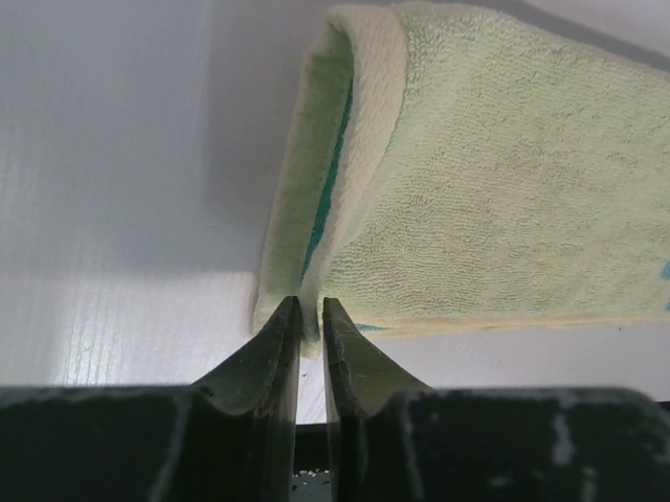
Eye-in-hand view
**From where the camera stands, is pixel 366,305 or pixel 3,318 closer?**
Pixel 3,318

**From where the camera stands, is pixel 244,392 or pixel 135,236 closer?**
Pixel 244,392

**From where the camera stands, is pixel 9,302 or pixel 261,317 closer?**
Pixel 9,302

